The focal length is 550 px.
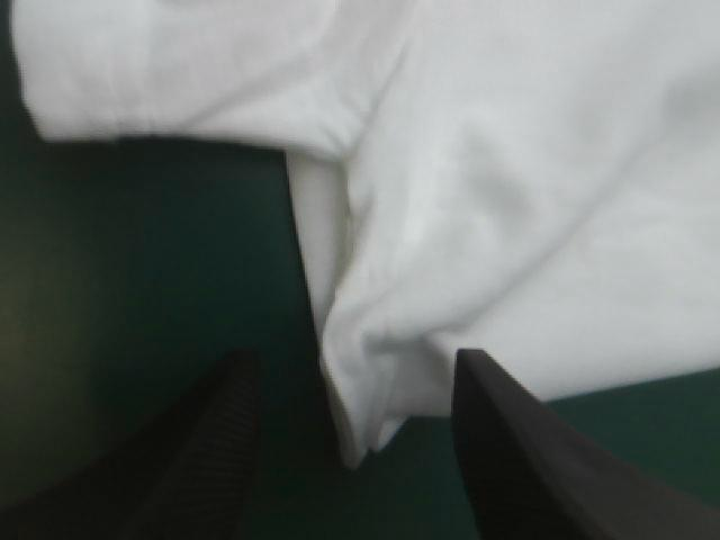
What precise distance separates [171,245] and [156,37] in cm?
4.6

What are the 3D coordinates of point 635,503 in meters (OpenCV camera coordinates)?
(0.032, 0.030, 0.065)

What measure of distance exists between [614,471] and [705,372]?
0.337 ft

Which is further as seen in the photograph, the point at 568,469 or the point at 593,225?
the point at 593,225

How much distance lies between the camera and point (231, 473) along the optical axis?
0.097 meters

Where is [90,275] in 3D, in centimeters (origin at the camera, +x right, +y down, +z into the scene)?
(-6.2, 0.8, 13.0)

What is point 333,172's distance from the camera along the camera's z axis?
0.427 feet

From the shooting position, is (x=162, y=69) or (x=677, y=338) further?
(x=677, y=338)

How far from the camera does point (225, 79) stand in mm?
119

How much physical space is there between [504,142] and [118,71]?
8.8 cm

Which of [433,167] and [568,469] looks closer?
[568,469]

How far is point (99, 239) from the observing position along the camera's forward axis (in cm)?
13.0

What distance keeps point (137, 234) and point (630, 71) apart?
0.129 m

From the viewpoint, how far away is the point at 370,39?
12.9 centimetres

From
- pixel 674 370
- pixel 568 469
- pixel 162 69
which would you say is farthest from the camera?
pixel 674 370

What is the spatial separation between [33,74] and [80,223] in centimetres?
3.5

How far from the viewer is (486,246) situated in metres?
0.135

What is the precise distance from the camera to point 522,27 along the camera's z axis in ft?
0.456

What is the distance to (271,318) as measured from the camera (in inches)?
5.40

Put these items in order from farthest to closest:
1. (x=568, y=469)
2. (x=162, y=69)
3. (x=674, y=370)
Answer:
(x=674, y=370), (x=162, y=69), (x=568, y=469)

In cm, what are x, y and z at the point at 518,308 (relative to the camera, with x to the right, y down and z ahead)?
(4.2, 1.7, 14.4)

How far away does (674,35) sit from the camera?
145mm

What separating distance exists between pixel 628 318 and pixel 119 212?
132mm
